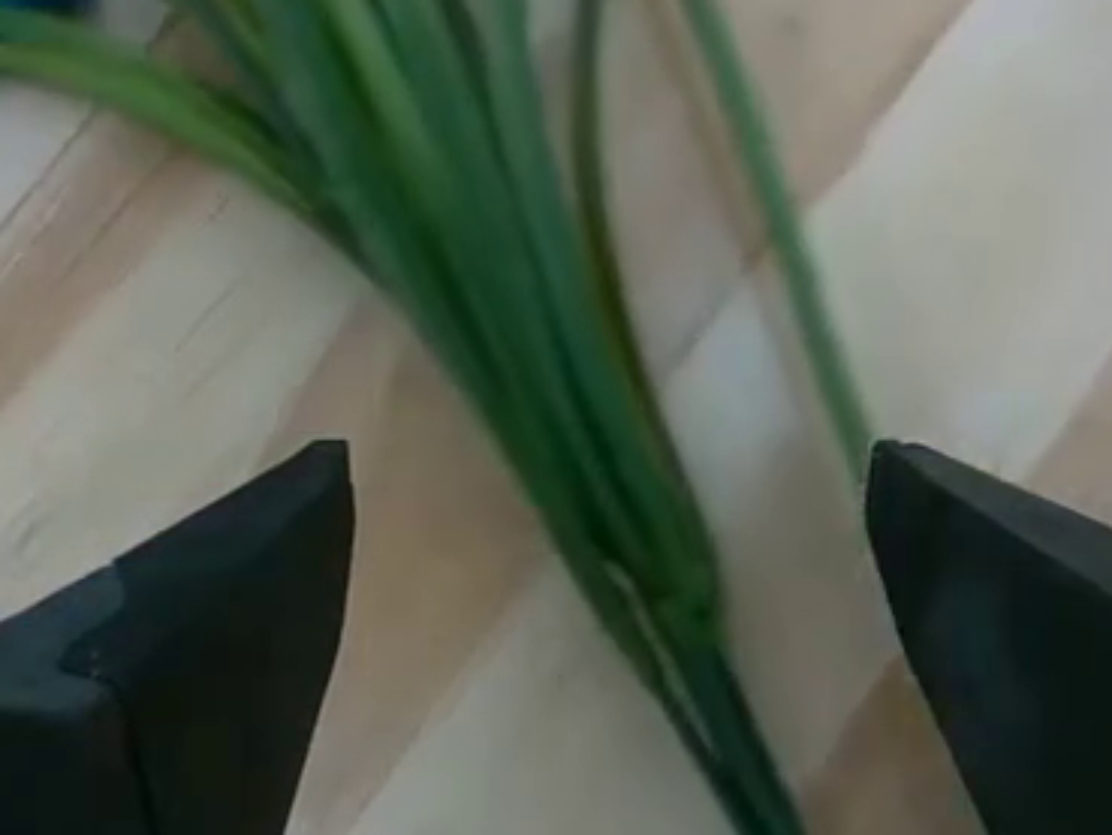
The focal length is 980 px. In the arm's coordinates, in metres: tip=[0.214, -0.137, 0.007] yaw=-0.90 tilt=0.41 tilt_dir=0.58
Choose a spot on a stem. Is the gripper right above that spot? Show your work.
Stem: at (715, 40)
Spot straight below the gripper: (609, 474)
Error right in the image ≈ 0.016 m
Error up in the image ≈ 0.057 m
Image right, in the arm's axes = (cos(yaw), sin(yaw)) = (cos(-0.90), sin(-0.90)) = (0.622, -0.783)
Image up, in the arm's axes = (-sin(yaw), cos(yaw)) = (0.783, 0.622)
Move = error right · image right + error up · image up = 0.016 · (0.622, -0.783) + 0.057 · (0.783, 0.622) = (0.055, 0.023) m
Target = tip + move = (0.214, -0.137) + (0.055, 0.023) = (0.269, -0.114) m
Distance to move = √(0.055² + 0.023²) = 0.060 m
Lined up (within 0.02 m)? 0.060 ≥ 0.02, so no
